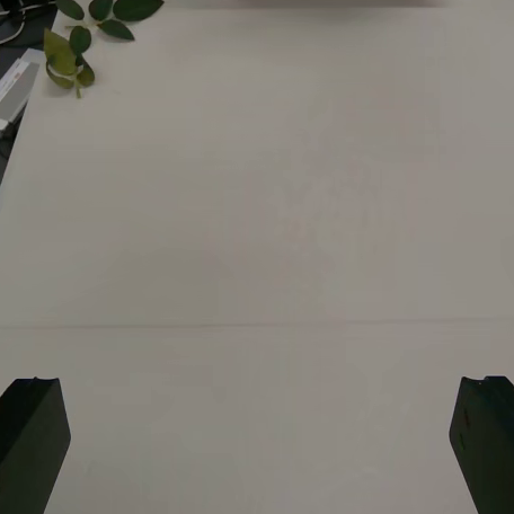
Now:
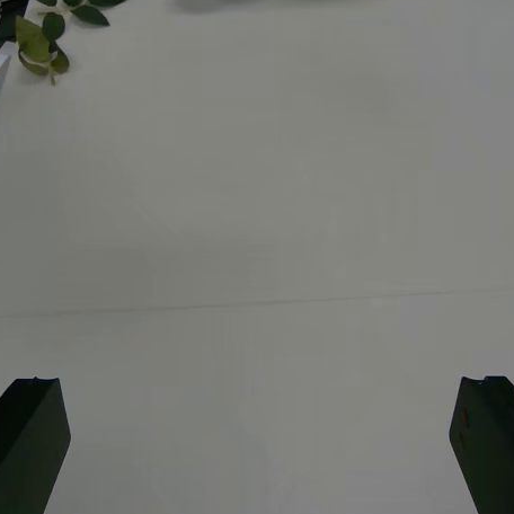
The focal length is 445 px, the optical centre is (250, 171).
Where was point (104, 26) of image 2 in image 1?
[129, 40]
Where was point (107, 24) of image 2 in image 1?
[133, 38]
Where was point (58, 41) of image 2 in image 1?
[84, 54]
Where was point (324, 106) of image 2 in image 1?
[346, 126]
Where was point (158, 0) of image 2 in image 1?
[183, 16]
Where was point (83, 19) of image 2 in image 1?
[110, 33]
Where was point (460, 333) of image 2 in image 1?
[482, 362]
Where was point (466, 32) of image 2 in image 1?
[490, 54]
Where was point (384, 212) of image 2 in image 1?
[406, 235]
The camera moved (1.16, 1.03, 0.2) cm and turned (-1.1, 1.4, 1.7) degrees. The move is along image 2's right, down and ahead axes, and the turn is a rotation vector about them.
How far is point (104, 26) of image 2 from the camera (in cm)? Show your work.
Same point in image 1: (129, 40)
Lens distortion: small
Without the rotation = (129, 40) rotated by (1.1, -1.4, -1.7) degrees = (112, 34)
Parallax in x = 112 − 104 = 8 px, too small to triangulate
Depth by eye ≈ 61.0 cm
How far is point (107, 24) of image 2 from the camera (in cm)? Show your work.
Same point in image 1: (133, 38)
Lens distortion: small
Without the rotation = (133, 38) rotated by (1.1, -1.4, -1.7) degrees = (116, 31)
Parallax in x = 116 − 107 = 9 px, too small to triangulate
Depth by eye ≈ 61.0 cm
